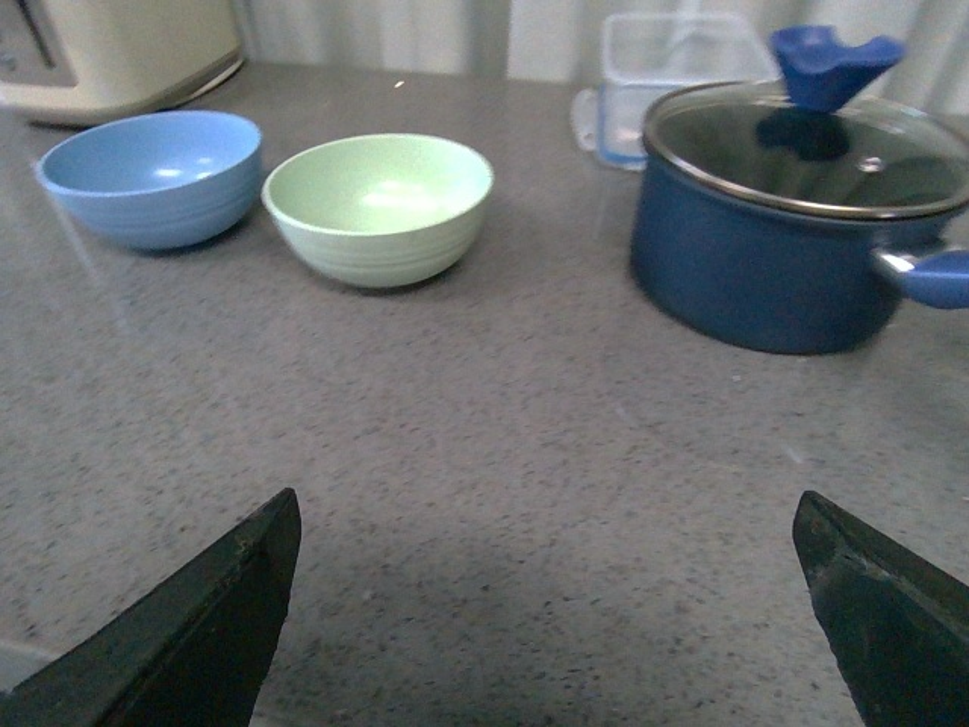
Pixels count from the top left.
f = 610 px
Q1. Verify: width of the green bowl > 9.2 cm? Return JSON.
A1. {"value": true}

